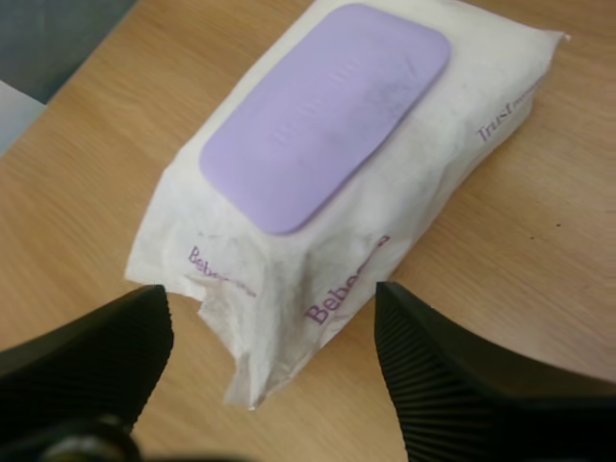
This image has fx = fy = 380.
Input: How long is the purple lid at <321, 111> please?
Output: Roughly 11.3 centimetres.
